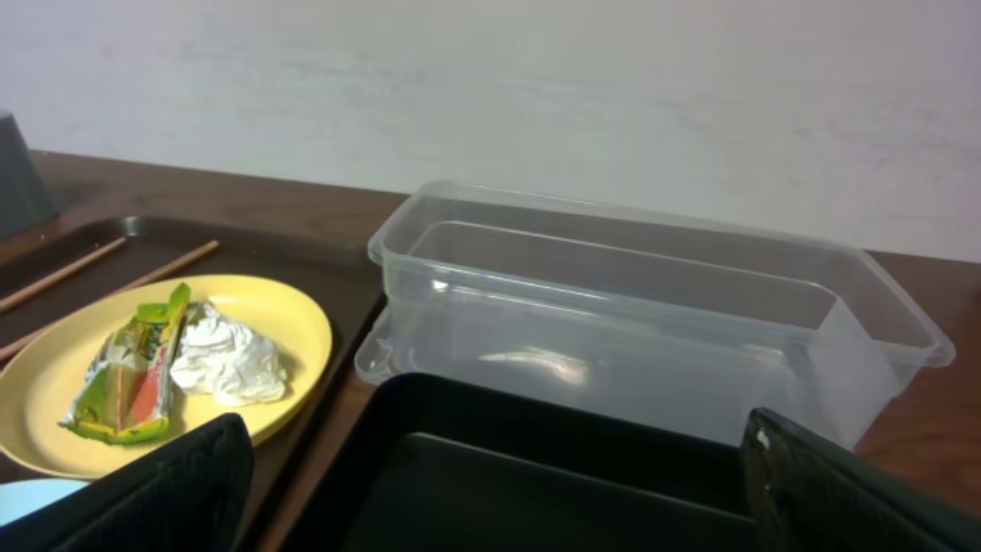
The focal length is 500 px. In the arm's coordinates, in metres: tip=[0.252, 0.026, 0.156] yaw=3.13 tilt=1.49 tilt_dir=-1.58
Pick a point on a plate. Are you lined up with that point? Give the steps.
Plate: pixel (42, 377)
Spot straight below the gripper: below the image
Offset right in the image ≈ -0.266 m
Offset up in the image ≈ 0.164 m
Image right, in the arm's axes = (cos(yaw), sin(yaw)) = (cos(3.13), sin(3.13)) = (-1.000, 0.012)
Image up, in the arm's axes = (-sin(yaw), cos(yaw)) = (-0.012, -1.000)
Move = offset right × image right + offset up × image up = -0.266 × (-1.000, 0.012) + 0.164 × (-0.012, -1.000) = (0.264, -0.167) m
Goal = tip + move = (0.252, 0.026) + (0.264, -0.167) = (0.516, -0.141) m
Distance to move = √(0.264² + (-0.167)²) = 0.312 m
Lined up (within 0.02 m)? 0.312 ≥ 0.02, so no
